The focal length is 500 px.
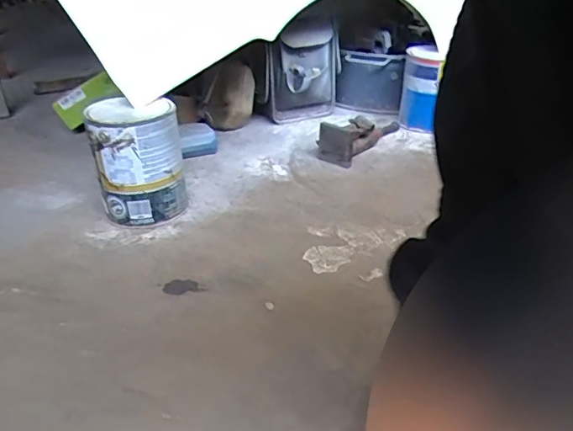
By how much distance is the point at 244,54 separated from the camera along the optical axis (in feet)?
4.161

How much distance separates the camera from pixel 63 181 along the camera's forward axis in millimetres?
1205

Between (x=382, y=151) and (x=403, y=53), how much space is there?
0.367m

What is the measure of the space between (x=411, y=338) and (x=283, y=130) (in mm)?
1202

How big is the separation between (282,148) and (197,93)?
351 millimetres

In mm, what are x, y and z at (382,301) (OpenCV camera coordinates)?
(140, 126, 723)

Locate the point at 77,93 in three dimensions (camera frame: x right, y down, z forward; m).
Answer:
(-0.596, -0.347, 1.415)

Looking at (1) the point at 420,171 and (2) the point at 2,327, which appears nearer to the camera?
(2) the point at 2,327

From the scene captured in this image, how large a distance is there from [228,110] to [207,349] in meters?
0.841

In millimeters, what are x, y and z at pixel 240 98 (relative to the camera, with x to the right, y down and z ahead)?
(-127, -324, 1372)

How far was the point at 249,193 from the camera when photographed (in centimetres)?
108.7

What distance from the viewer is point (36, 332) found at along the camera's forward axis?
0.706 meters

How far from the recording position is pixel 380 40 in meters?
1.461

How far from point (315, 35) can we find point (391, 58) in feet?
0.984

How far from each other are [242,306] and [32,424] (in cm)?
30.3

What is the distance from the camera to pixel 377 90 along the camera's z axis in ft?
4.911

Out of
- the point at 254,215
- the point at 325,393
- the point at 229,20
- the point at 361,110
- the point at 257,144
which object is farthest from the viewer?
the point at 361,110

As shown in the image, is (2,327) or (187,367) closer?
(187,367)

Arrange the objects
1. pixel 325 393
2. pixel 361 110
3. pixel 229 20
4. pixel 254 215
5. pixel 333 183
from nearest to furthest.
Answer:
pixel 325 393 < pixel 229 20 < pixel 254 215 < pixel 333 183 < pixel 361 110

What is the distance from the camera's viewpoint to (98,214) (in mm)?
1022

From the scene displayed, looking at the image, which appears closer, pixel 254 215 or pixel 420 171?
pixel 254 215

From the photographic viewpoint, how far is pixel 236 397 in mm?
598

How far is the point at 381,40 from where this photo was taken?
1457mm
